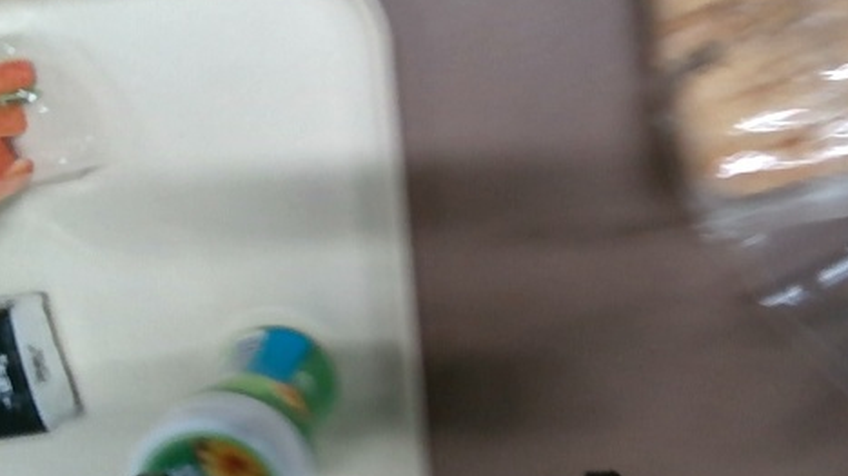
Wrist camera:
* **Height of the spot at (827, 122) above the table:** 6 cm
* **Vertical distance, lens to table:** 27 cm
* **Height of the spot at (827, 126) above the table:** 6 cm
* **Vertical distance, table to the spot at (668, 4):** 3 cm
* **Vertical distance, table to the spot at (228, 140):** 0 cm
